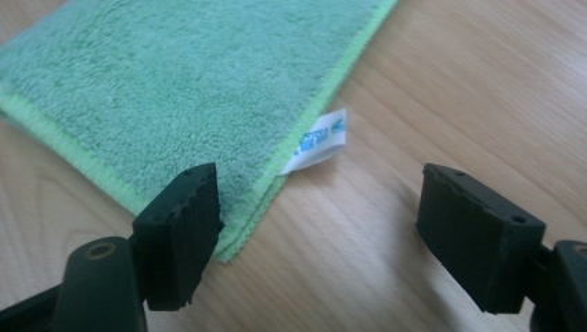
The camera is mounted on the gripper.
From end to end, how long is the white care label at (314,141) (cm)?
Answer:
approximately 2.6 cm
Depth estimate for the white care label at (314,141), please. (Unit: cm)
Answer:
approximately 9.8 cm
